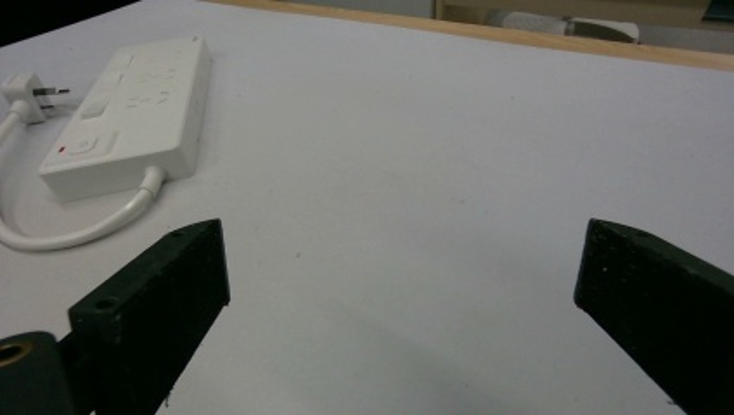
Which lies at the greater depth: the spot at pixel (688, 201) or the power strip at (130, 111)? The power strip at (130, 111)
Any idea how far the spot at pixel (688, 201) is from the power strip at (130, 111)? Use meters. Around 0.358m
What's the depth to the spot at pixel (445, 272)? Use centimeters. Around 17.8cm
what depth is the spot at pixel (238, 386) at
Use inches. Around 5.8in
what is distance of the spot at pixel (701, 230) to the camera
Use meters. Around 0.184m
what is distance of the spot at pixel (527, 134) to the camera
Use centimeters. Around 25.4cm
